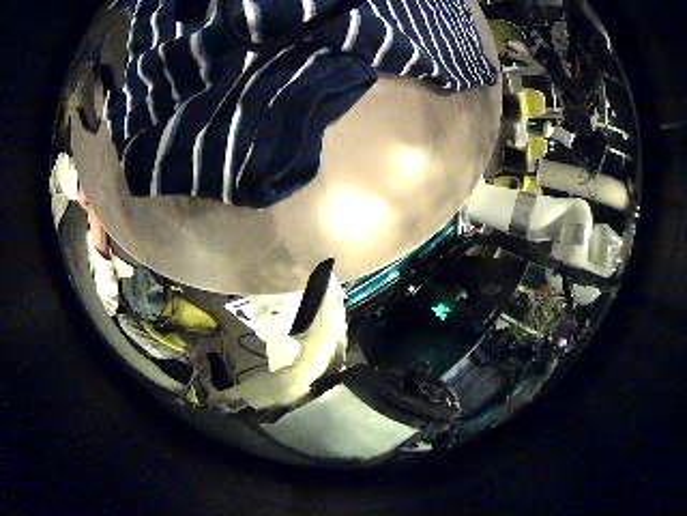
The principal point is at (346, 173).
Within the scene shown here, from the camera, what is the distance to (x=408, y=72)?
0.130 m

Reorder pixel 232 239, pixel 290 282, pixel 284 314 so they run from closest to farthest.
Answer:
1. pixel 232 239
2. pixel 290 282
3. pixel 284 314

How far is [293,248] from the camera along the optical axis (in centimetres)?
12.1

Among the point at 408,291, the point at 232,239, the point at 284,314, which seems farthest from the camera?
the point at 408,291

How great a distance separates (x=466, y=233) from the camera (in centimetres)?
33.8

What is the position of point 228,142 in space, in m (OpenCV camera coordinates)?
(-0.076, -0.020, 0.090)

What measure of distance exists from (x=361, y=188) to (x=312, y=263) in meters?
0.080

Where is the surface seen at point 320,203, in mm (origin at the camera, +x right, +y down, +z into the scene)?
(-20, 23, 126)

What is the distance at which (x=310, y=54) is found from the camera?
10.1 centimetres

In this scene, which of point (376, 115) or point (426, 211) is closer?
point (376, 115)

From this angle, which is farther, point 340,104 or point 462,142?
point 462,142

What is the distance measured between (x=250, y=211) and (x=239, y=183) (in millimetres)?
23

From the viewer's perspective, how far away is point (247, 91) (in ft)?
0.294

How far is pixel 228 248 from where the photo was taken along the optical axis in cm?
10.0

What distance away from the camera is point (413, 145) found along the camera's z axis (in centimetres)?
15.6

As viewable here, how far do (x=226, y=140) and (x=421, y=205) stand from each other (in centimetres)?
19.4

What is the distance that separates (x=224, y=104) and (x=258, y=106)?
0.93 inches

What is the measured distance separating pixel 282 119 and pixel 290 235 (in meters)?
0.086

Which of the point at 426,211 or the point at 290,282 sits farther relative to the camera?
the point at 426,211

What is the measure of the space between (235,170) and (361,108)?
4.14 inches

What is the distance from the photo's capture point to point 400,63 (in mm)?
118

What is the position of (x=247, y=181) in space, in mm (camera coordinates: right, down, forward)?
(-64, 5, 95)

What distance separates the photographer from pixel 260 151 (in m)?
0.098
